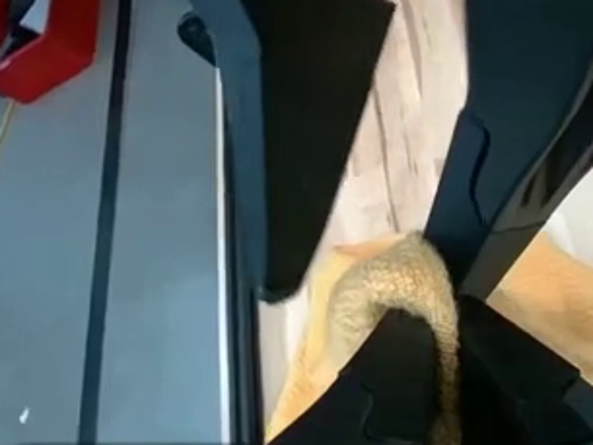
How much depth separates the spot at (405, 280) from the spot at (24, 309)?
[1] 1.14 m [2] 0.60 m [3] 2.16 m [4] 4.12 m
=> [3] 2.16 m
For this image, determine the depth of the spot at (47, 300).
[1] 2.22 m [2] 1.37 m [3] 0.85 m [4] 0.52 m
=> [1] 2.22 m
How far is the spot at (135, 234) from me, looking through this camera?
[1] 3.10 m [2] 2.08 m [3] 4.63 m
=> [2] 2.08 m
